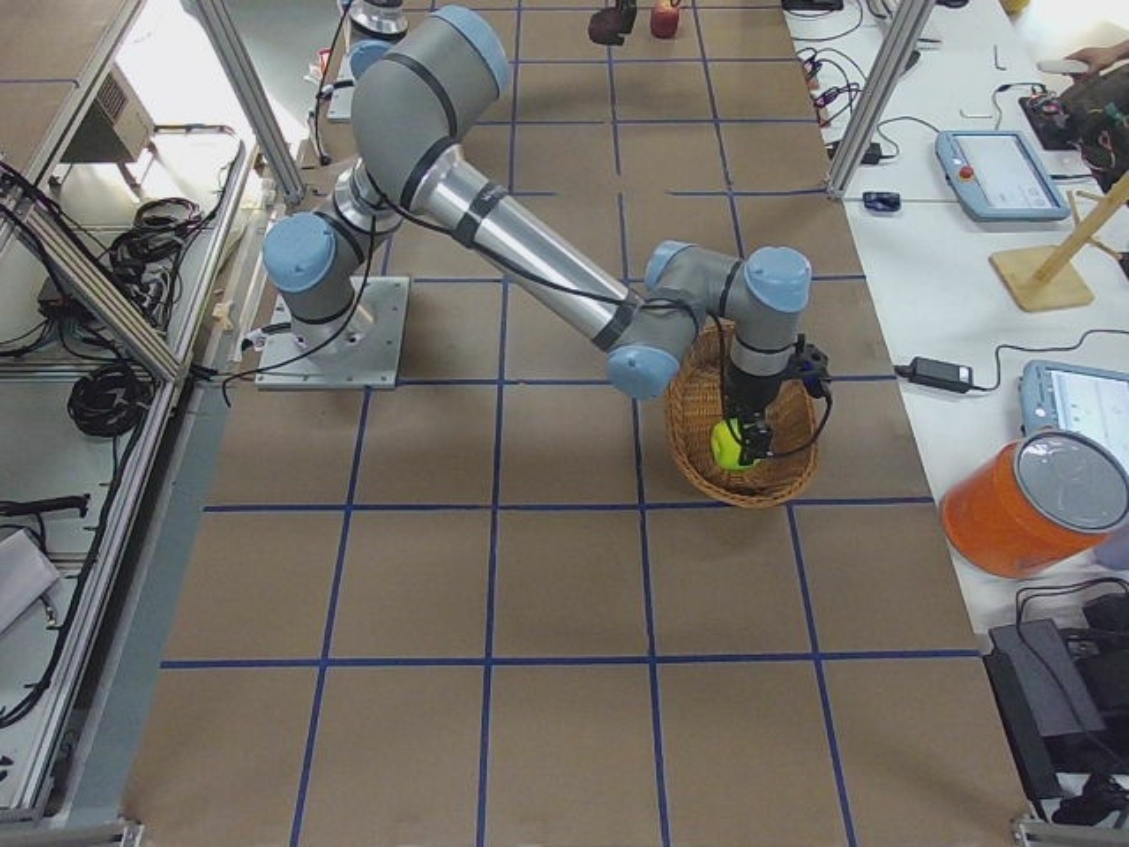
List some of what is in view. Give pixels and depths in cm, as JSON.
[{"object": "small blue device", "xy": [874, 200], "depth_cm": 149.8}, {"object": "wooden stand", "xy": [1043, 277], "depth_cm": 136.7}, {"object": "black power adapter", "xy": [946, 374], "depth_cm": 125.0}, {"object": "orange bucket", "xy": [1025, 505], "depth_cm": 92.8}, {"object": "wicker basket", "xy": [697, 397], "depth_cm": 114.4}]
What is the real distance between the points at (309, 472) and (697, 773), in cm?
75.2
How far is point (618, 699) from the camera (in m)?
0.92
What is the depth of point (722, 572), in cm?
100.7
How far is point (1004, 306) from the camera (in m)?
1.36
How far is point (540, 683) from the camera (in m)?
0.93
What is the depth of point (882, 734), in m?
0.89
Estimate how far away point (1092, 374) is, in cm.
123.5
